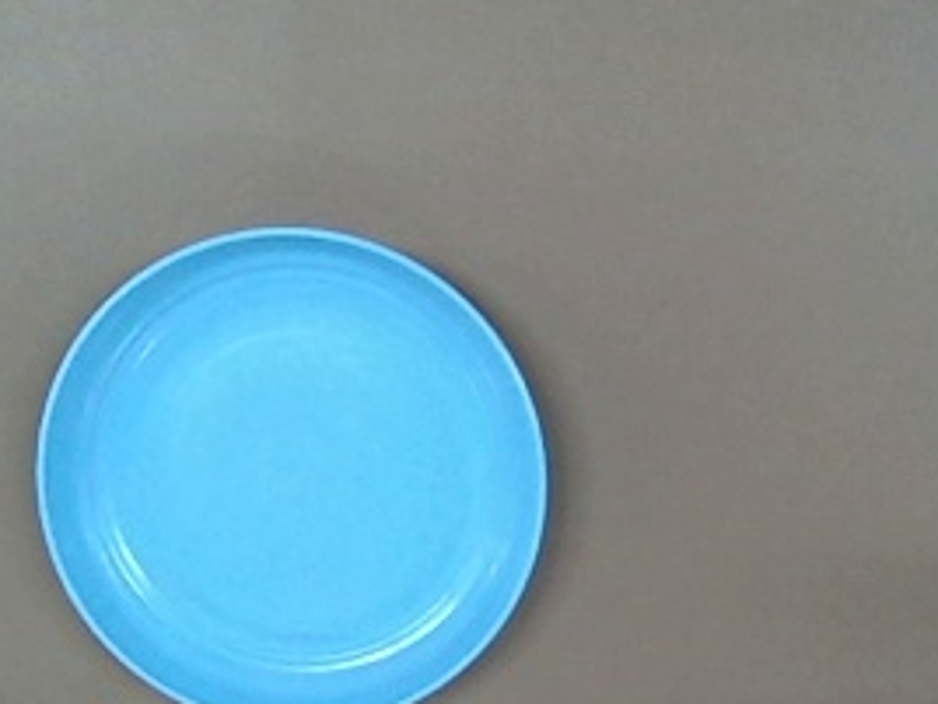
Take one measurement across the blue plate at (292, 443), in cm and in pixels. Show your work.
Actual span ≈ 20.0 cm
Edge pixels: (40, 479), (544, 479)
Apparent span = 544 - 40 = 504 px
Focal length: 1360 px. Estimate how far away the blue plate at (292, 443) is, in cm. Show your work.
Depth = focal length · actual span / apparent span = 1360 · 20.0 / 504 = 54.0 cm
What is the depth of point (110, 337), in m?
0.530
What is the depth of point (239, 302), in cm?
53.7
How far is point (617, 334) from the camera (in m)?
0.544
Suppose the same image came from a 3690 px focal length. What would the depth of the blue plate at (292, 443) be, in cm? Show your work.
Depth = focal length · actual span / apparent span = 3690 · 20.0 / 504 = 146.4 cm
